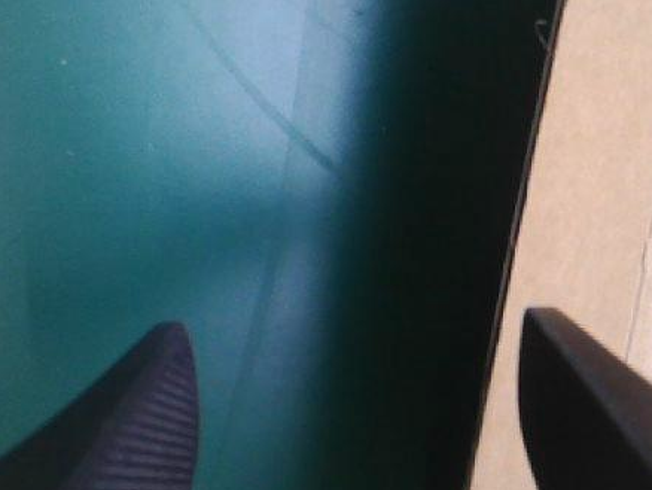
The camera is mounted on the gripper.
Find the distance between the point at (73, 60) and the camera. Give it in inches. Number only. 6.5
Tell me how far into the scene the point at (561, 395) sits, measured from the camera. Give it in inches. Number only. 3.9
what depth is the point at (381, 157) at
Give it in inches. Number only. 7.5
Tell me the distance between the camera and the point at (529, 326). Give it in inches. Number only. 4.4
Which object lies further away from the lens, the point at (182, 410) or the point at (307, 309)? point at (307, 309)
